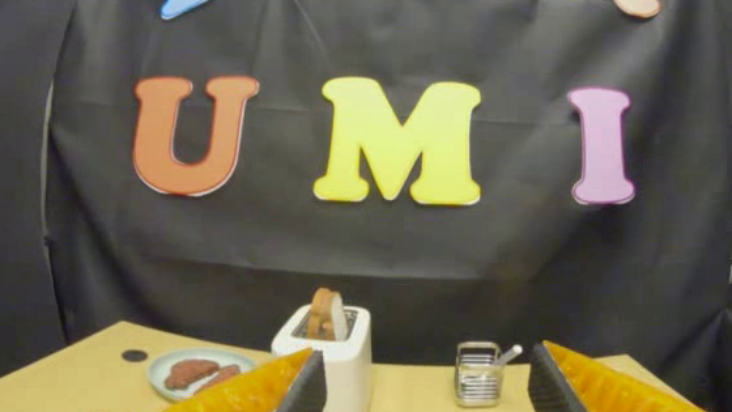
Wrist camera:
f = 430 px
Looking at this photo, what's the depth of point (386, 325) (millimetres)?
861 millimetres.
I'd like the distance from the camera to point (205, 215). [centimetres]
90.4 centimetres.
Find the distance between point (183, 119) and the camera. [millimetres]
923 millimetres.
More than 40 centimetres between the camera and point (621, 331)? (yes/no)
Yes.
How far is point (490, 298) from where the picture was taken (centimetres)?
85.1 centimetres.
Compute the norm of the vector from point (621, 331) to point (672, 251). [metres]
0.252 metres.
